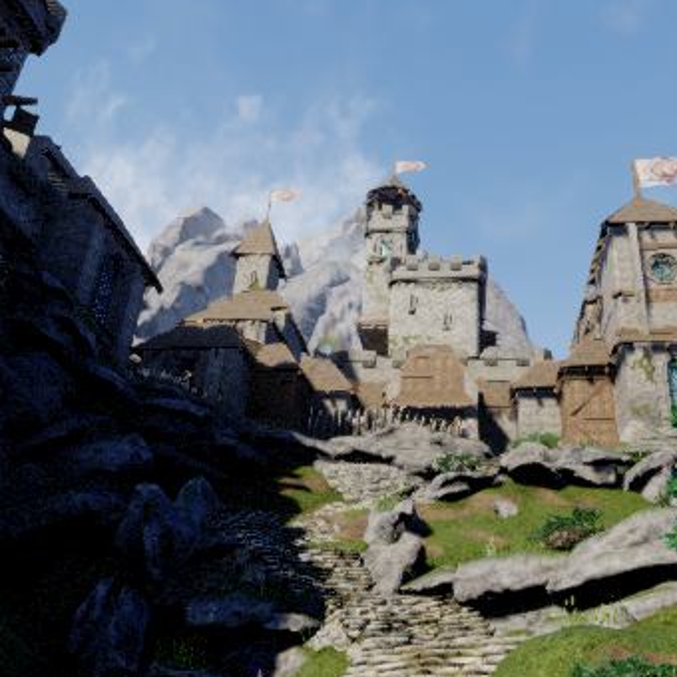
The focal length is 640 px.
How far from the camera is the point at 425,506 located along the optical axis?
2492cm

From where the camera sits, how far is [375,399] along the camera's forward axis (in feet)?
159

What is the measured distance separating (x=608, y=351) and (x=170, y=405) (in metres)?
27.5

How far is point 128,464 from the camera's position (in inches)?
1070

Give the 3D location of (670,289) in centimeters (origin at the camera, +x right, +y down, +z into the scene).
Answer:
(2071, -301, 3806)

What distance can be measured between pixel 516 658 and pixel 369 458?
80.1 feet

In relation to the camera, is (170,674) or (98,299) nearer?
(170,674)

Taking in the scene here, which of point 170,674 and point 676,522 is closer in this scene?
point 676,522

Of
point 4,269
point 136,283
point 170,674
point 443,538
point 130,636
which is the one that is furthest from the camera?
point 136,283

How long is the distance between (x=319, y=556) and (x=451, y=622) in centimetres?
595

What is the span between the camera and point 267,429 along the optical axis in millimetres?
34503

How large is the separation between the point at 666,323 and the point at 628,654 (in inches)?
1299

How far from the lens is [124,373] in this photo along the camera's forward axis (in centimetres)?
3459

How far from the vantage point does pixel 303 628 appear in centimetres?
1509

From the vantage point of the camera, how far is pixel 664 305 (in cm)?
3761

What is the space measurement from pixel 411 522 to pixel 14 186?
66.1ft

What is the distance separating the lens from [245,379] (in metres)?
43.3

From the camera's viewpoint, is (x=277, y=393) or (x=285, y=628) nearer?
(x=285, y=628)

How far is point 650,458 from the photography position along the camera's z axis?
25016 mm

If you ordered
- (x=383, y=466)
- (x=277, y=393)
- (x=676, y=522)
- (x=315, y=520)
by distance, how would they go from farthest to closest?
(x=277, y=393)
(x=383, y=466)
(x=315, y=520)
(x=676, y=522)

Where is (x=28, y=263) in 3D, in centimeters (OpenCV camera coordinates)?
(-1227, -271, 2864)

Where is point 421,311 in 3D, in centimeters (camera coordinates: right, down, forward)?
(952, -267, 7193)

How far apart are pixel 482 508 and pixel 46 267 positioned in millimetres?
22056
